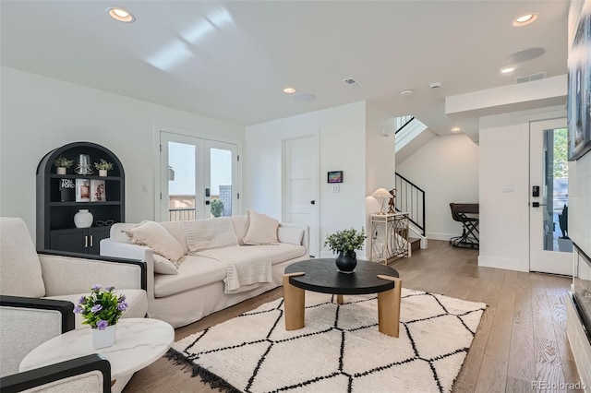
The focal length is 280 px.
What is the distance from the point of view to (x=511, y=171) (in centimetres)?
410

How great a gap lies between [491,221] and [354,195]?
2.06 meters

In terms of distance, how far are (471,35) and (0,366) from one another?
12.5ft

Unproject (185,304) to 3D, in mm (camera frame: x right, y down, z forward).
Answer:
(-900, 885, 2322)

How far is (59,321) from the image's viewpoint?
1.26 metres

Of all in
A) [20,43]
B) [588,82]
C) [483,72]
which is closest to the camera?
[588,82]

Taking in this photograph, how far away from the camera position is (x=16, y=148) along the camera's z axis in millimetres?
3219

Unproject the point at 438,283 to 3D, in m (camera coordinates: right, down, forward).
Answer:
(1.71, 1.04, 3.40)

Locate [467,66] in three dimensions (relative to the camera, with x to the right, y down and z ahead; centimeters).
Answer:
(190, -143, 314)

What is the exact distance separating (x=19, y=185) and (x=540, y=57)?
584 centimetres

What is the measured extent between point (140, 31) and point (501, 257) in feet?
17.2

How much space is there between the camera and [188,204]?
4.94 m

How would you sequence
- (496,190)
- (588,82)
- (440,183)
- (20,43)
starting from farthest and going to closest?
(440,183)
(496,190)
(20,43)
(588,82)

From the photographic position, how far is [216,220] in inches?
134

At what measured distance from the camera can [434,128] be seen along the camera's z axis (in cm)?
617

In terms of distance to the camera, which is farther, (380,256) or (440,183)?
(440,183)

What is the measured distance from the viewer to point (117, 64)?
10.1 feet

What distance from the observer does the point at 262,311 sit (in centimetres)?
255

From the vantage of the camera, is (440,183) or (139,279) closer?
(139,279)

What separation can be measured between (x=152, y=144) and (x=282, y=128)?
2237 millimetres

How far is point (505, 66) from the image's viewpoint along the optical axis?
3.15 m

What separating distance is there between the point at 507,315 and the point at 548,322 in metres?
0.27

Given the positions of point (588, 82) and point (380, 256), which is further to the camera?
point (380, 256)
